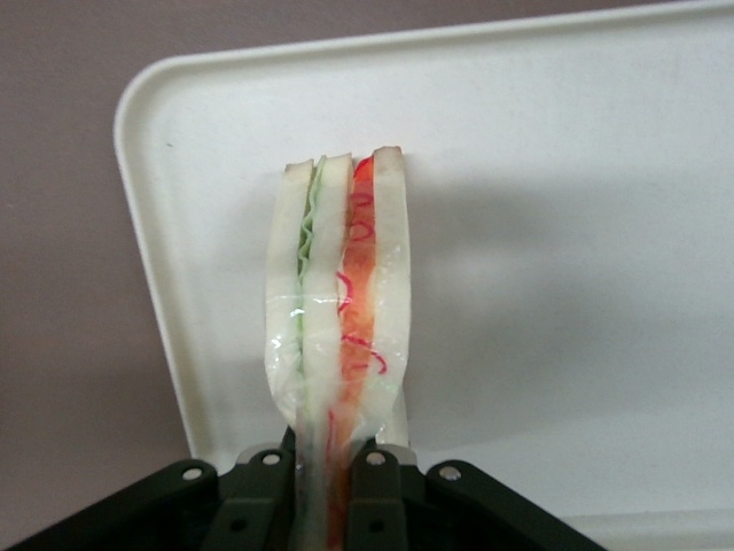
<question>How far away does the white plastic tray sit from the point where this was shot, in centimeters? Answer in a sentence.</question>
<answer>From the lens, the white plastic tray is about 19.3 cm away.</answer>
